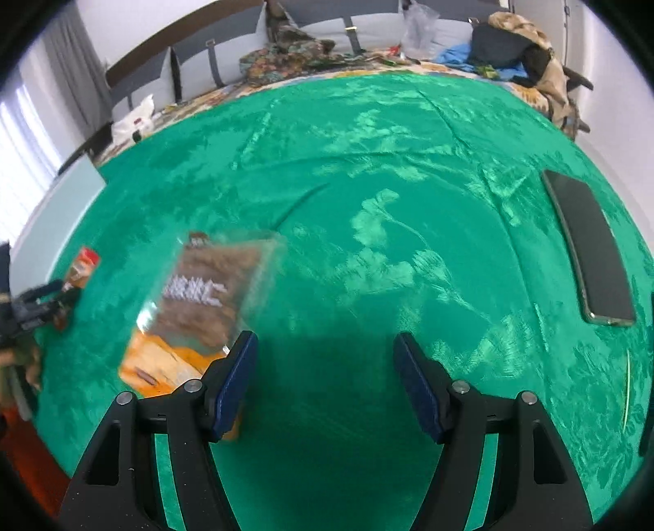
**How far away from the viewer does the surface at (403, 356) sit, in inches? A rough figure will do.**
Its depth is about 4 inches.

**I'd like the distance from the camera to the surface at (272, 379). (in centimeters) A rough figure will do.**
I'd estimate 12 centimeters.

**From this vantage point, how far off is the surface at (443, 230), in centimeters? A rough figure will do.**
Roughly 16 centimeters from the viewpoint.

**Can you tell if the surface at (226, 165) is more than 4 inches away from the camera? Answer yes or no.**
Yes.

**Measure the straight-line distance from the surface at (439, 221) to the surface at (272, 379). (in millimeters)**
roughly 146 millimeters

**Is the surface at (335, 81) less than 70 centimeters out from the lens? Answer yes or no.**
Yes.

